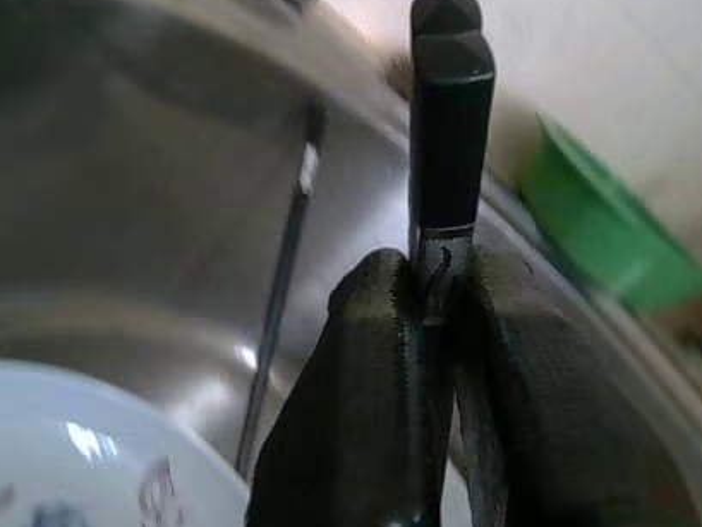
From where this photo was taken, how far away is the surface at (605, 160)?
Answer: 0.463 meters
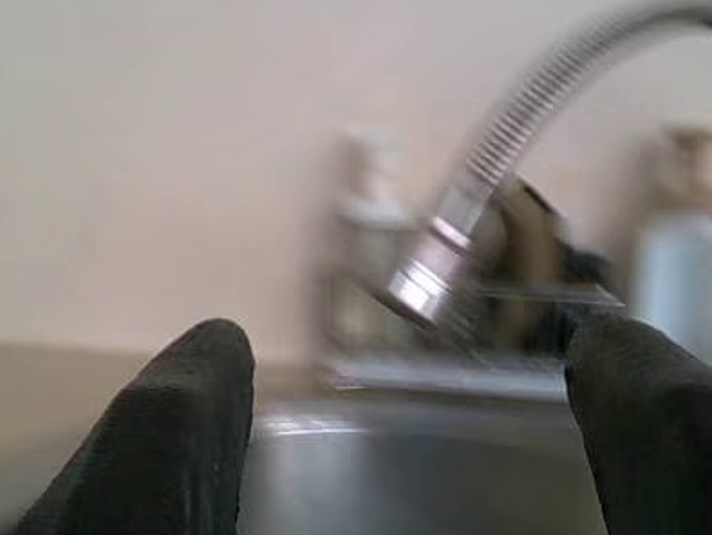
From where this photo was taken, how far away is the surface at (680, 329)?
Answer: 0.471 meters
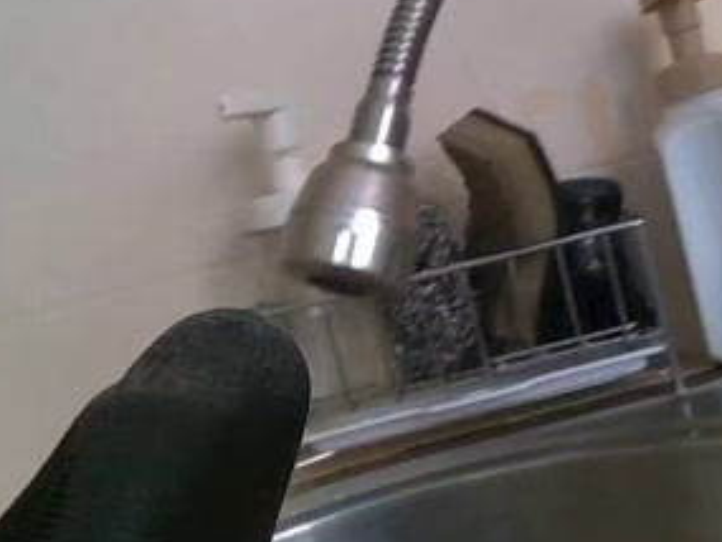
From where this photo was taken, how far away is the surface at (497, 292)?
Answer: 0.487 meters
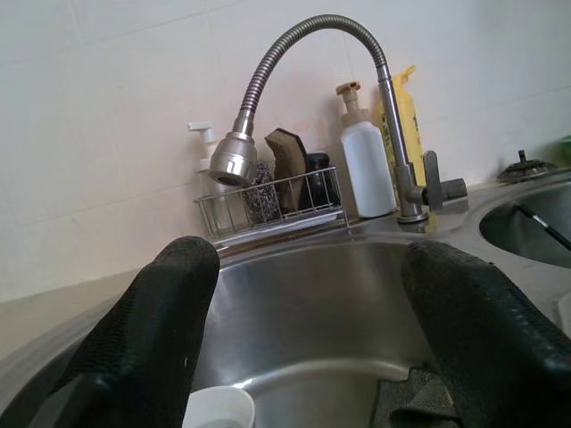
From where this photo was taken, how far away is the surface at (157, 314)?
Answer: 0.066 meters
